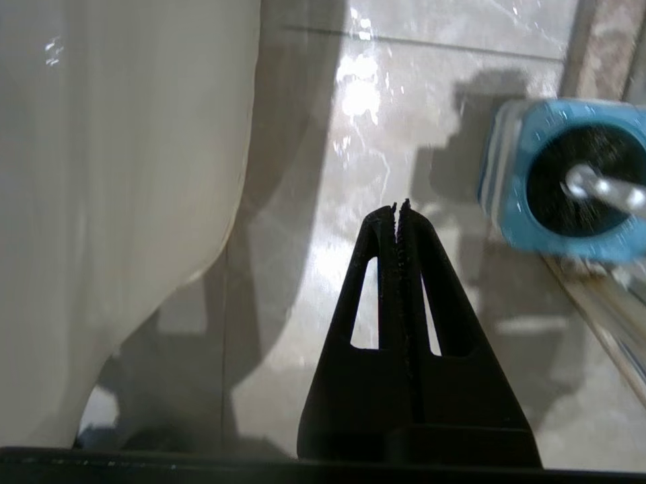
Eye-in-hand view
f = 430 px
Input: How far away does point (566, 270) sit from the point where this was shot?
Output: It's about 41.4 cm away.
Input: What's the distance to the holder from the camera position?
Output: I'd estimate 28.8 cm.
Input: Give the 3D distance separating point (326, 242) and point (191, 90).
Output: My estimate is 23.1 cm.
